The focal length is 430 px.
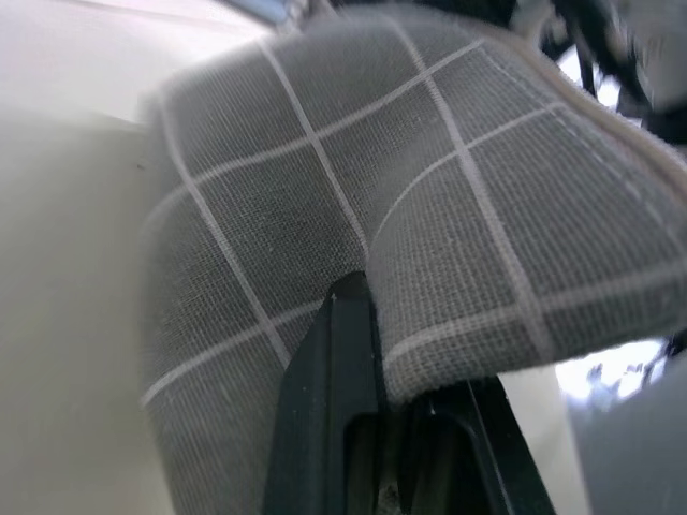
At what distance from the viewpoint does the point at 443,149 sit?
8.2 cm

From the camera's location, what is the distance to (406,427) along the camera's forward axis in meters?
0.060

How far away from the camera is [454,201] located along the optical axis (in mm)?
69

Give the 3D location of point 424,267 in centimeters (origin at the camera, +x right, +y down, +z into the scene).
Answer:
(1.2, 0.1, 6.4)

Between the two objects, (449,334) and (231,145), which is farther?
(231,145)

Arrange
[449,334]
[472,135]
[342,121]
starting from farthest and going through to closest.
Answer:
1. [342,121]
2. [472,135]
3. [449,334]

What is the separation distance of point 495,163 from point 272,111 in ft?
0.220

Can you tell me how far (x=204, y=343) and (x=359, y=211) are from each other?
46 mm

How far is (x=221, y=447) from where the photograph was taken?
8.0 cm

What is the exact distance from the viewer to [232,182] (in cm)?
10.8

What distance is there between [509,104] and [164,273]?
86mm

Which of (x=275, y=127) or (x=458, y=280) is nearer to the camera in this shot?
(x=458, y=280)

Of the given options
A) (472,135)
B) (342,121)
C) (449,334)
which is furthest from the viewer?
(342,121)

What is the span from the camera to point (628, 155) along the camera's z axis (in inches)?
2.63

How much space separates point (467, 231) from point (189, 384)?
0.062 metres

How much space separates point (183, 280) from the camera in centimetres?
9.9

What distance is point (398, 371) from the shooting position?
0.196 ft

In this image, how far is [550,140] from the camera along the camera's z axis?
0.237ft

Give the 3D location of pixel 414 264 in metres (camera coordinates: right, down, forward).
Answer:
(0.011, 0.001, 0.066)

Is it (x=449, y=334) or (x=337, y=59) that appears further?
(x=337, y=59)

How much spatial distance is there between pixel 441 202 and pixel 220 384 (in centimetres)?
5.6

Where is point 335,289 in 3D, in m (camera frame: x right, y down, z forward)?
(-0.001, 0.005, 0.075)
